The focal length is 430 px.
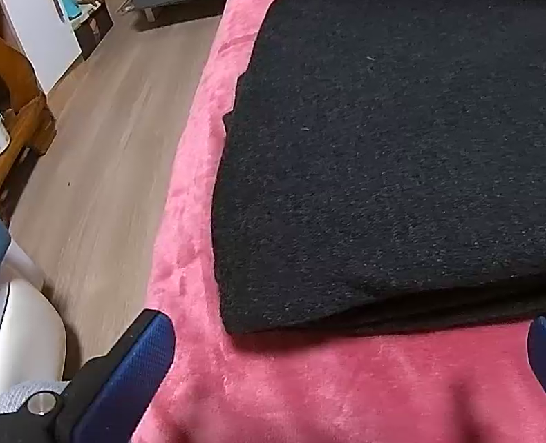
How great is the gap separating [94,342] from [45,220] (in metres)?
0.395

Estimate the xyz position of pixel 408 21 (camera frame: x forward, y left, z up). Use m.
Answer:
(0.228, -0.079, 0.122)

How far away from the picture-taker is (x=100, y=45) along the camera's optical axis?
5.172 feet

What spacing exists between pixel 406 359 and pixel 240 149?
0.114 m

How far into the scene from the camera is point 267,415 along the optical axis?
6.50 inches

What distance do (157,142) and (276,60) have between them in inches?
35.84

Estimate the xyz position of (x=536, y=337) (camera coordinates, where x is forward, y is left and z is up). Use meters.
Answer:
(0.094, -0.068, -0.033)

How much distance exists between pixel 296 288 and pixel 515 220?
8.4cm

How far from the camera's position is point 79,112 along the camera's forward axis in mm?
1250

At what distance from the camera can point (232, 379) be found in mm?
180

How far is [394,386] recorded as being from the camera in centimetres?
15.9

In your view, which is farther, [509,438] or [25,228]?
[25,228]

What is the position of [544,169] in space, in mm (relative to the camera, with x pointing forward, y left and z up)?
(152, -115, 21)

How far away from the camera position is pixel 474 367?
0.154 metres

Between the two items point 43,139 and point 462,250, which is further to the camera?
point 43,139

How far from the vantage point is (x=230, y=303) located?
0.522 feet

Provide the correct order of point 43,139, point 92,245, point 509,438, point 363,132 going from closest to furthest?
point 509,438 < point 363,132 < point 92,245 < point 43,139

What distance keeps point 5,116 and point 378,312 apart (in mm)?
1214

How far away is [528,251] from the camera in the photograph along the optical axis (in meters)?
0.129

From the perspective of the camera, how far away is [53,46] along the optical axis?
3.933 feet

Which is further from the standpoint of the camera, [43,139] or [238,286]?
[43,139]

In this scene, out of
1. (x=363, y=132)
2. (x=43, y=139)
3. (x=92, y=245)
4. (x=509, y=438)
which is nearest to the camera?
(x=509, y=438)

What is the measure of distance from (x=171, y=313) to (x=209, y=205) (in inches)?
2.68
